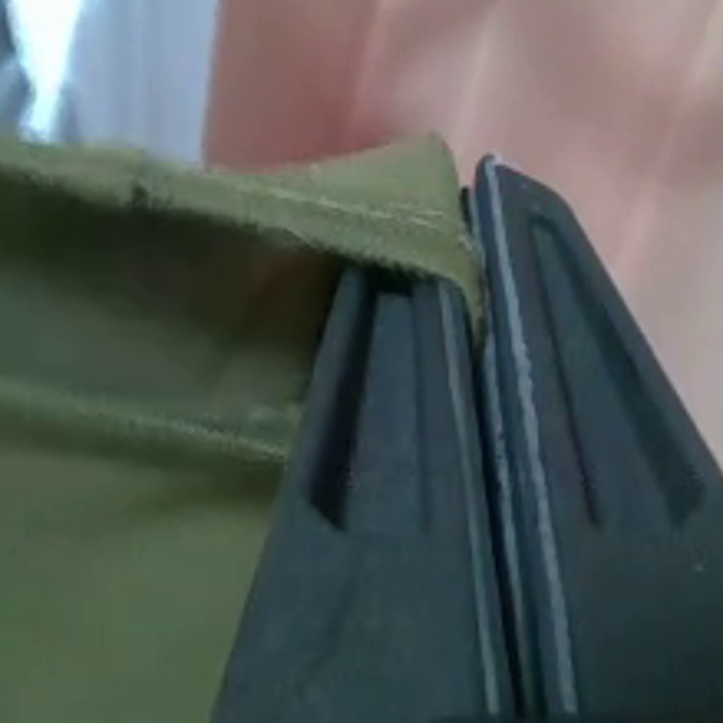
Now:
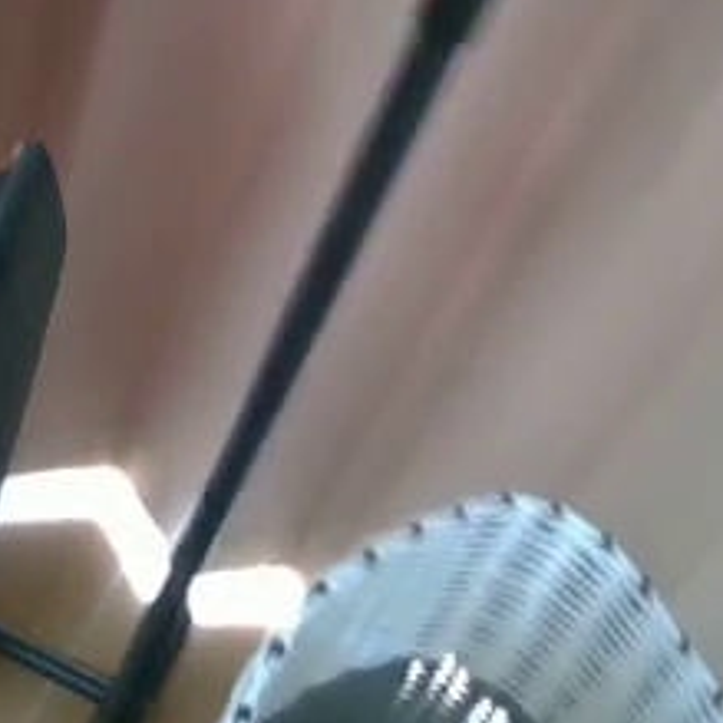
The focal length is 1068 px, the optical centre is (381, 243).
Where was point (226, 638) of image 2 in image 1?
out of view
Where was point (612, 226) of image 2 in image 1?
out of view
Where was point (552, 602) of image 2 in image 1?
out of view
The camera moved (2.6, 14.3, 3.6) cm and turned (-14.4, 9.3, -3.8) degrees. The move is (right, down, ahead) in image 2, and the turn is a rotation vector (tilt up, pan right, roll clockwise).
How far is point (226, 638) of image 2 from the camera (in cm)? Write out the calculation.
Match in image 1: out of view, so can't triangulate
Estimated depth ~ 92.5 cm
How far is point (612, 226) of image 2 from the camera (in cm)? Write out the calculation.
Match in image 1: out of view, so can't triangulate
Estimated depth ~ 71.0 cm
